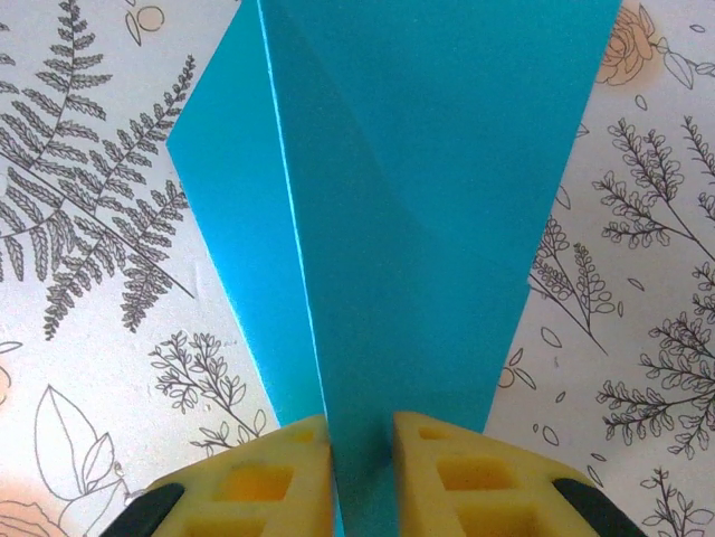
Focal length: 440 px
Give me the depth of the paper plane @ column 436, row 168.
Answer:
approx. 107 mm
What is the direct line distance between point column 218, row 280 and the paper plane @ column 436, row 168?
Answer:
approx. 60 mm
Is point column 218, row 280 at a shallower depth than point column 286, row 471? Reply YES or NO.
Answer:
NO
Guess how far point column 535, row 442 is from the lens.
Answer:
approx. 105 mm
Measure how far point column 348, row 73 and point column 526, row 279 are from each other.
Answer:
approx. 69 mm
Point column 163, row 133 — depth?
Answer:
approx. 111 mm
